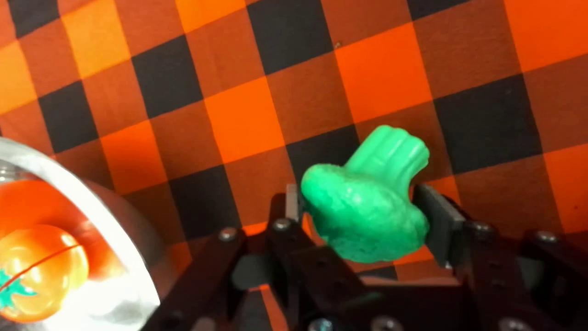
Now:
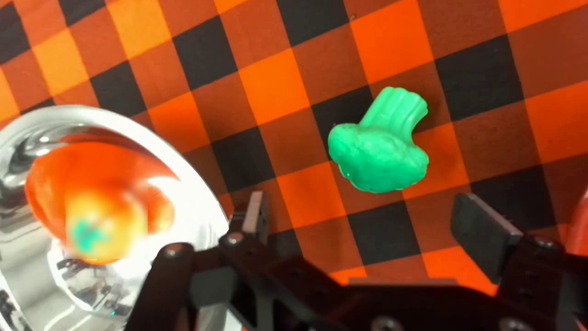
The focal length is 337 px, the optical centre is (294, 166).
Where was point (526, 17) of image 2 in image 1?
[546, 55]
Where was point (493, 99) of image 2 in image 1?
[504, 150]
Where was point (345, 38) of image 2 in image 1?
[328, 69]
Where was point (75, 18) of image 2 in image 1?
[25, 29]
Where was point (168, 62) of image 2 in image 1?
[126, 85]
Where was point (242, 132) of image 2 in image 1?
[205, 170]
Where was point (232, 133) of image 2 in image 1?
[194, 171]
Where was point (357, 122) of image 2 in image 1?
[342, 164]
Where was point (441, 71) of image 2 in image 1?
[442, 113]
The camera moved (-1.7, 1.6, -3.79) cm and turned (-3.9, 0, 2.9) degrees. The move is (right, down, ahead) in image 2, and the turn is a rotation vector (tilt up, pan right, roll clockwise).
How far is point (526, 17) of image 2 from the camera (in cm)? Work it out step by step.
In image 1: (546, 55)
Lens distortion: small
With the camera's turn undone = (546, 55) rotated by (3.9, 0, -2.9) degrees = (546, 16)
Disparity in x = 546 - 526 = 20 px
Pixels from centre = 546 - 294 = 252 px
Depth = (focal length * move right - pixels from centre * move ahead) / disparity = (337 * (-1.7) - 252 * (-3.79)) / 20 = (-572.9 - (-955.08)) / 20 = 382.18 / 20 = 19.1 cm
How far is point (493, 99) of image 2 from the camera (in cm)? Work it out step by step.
In image 1: (504, 150)
Lens distortion: small
With the camera's turn undone = (504, 150) rotated by (3.9, 0, -2.9) degrees = (504, 116)
Disparity in y = 116 - 99 = 17 px
Pixels from centre = 116 - 166 = -50 px
Depth = (focal length * move down - pixels from centre * move ahead) / disparity = (337 * 1.6 - (-50) * (-3.79)) / 17 = (539.2 - 189.5) / 17 = 349.7 / 17 = 20.6 cm
